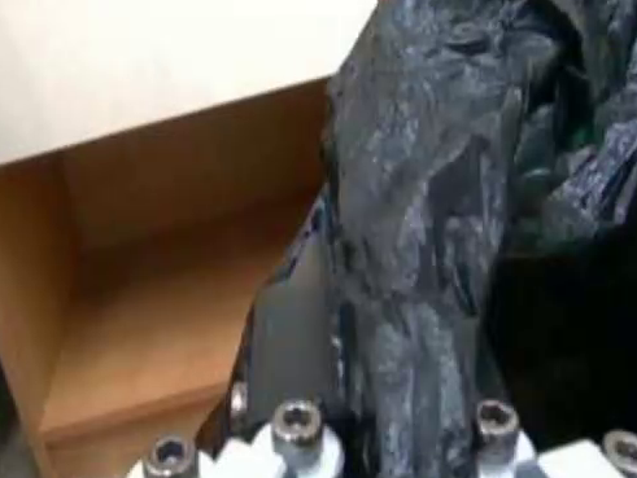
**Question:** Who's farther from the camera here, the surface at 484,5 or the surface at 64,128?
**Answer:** The farther one is the surface at 64,128.

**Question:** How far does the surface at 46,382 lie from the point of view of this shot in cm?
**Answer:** Looks like 64.1cm.

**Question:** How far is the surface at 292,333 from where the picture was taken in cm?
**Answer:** About 11.7cm from the camera.

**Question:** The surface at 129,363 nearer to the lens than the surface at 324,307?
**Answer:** no

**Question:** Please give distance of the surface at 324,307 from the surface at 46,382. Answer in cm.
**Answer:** Best guess: 60.2cm.

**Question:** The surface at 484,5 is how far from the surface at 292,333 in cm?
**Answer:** Roughly 6.7cm in a straight line.

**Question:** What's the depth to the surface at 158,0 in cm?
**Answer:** The camera is 48.8cm from the surface at 158,0.

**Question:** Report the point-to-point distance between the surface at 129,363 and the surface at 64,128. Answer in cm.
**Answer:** My estimate is 22.8cm.

